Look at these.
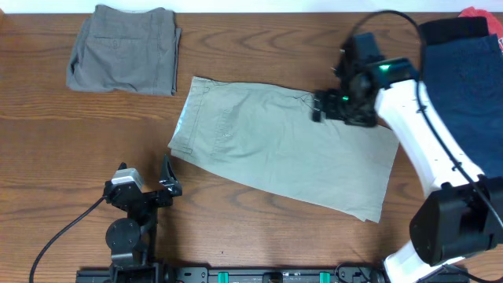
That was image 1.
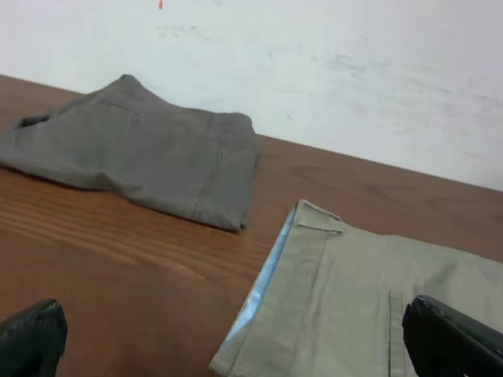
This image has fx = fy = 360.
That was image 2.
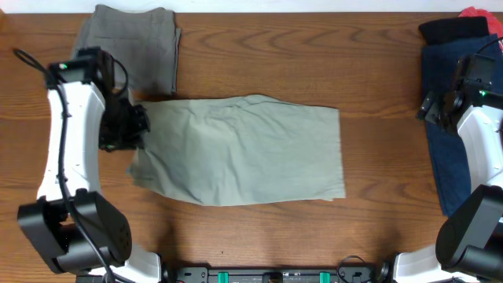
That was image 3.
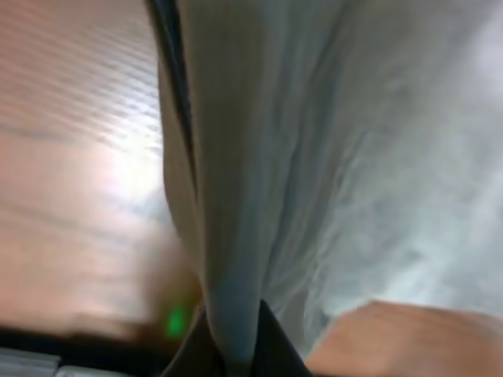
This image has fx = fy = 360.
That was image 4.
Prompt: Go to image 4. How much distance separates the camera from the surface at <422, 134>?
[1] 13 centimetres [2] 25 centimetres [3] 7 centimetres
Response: 2

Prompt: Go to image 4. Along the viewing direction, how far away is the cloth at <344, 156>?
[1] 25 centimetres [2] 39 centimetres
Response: 1

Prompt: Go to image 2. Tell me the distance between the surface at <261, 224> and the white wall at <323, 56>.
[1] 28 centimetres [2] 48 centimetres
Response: 1

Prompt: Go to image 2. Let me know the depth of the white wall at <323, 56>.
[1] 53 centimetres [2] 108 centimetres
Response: 1

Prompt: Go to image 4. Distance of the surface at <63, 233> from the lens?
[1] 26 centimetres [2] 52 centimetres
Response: 1

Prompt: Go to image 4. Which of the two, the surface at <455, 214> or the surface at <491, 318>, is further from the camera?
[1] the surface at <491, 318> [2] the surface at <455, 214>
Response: 1

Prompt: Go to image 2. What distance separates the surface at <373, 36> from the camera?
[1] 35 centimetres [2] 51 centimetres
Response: 2

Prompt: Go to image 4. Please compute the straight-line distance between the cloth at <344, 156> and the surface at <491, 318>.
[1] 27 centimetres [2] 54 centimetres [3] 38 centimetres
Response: 1

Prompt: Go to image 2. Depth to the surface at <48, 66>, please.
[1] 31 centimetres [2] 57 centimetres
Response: 2

